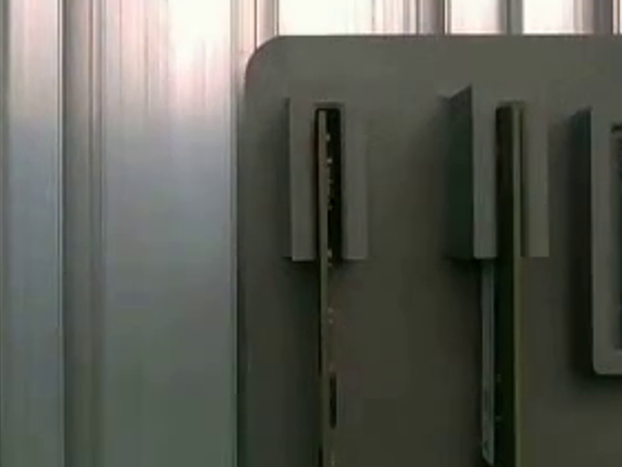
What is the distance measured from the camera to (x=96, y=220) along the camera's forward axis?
0.655 ft

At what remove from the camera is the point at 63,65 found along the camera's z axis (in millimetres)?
200

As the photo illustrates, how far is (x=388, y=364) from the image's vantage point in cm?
19.5

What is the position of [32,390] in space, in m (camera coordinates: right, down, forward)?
(-0.064, 0.036, 0.198)

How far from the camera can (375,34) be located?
20.2 centimetres

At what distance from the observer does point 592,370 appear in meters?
0.190

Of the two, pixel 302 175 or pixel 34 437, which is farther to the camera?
pixel 34 437

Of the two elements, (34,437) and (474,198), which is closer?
(474,198)

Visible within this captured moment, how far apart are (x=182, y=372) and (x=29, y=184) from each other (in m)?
0.056

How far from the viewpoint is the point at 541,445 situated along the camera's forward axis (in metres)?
0.196

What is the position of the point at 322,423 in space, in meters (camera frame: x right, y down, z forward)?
(0.002, 0.040, 0.186)

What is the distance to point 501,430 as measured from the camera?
0.180 m

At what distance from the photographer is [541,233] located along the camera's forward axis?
0.174m

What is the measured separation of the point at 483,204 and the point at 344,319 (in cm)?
4.2

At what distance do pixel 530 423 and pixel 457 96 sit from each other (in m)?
0.075

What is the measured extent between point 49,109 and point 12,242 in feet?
0.104

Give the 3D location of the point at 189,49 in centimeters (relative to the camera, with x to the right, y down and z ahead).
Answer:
(-2.8, -4.2, 20.0)

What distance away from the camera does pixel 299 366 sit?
19.6cm

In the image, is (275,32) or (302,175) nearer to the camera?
(302,175)

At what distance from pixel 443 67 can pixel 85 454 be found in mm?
120

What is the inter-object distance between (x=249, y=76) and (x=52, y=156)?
49 mm
